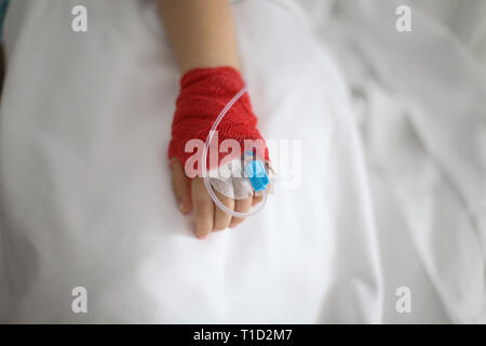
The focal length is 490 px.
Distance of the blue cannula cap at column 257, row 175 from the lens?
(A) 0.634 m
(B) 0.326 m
(B) 0.326 m
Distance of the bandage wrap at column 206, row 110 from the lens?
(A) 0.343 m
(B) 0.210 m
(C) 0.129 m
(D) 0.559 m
(A) 0.343 m
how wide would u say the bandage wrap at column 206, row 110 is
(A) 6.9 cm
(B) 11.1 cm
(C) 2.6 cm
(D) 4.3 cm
(A) 6.9 cm
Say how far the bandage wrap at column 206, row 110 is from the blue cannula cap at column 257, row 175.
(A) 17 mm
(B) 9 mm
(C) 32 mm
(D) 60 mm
(D) 60 mm
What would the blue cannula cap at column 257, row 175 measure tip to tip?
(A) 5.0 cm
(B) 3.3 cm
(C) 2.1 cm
(C) 2.1 cm
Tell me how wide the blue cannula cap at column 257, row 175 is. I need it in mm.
12 mm.
